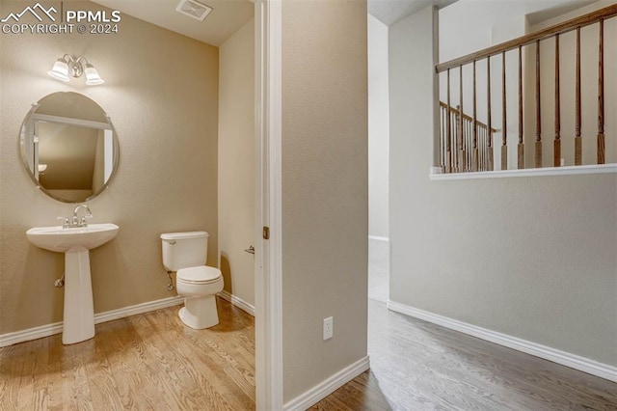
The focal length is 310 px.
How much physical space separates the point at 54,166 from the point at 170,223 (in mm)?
980

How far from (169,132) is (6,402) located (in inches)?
86.2

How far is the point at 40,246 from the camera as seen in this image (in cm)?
209

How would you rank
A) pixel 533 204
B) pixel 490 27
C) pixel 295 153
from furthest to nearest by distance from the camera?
pixel 490 27 > pixel 533 204 > pixel 295 153

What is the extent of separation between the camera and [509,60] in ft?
12.6

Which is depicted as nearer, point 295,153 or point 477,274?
point 295,153

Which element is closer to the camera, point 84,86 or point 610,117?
point 84,86

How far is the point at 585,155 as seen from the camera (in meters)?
3.41

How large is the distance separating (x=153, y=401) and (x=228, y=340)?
71 cm

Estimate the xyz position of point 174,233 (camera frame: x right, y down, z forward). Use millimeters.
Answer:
(-1270, 269, 2891)

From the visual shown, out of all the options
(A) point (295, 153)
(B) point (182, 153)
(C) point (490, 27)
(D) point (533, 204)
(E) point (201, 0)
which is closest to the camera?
(A) point (295, 153)

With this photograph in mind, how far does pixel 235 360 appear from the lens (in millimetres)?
1981

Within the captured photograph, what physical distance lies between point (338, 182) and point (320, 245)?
0.37m

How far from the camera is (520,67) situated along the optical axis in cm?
213

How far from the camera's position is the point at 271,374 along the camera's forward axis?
1.40 meters

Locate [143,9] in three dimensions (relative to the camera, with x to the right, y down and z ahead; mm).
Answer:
(-1393, -1653, 2578)

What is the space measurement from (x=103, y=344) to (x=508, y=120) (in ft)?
16.3

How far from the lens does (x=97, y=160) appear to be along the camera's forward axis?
2.57 metres

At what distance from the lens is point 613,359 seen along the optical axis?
176cm

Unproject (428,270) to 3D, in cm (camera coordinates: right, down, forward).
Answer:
(102, 55, 260)

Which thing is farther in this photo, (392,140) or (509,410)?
(392,140)

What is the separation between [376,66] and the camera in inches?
200

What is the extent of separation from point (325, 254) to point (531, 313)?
152 cm
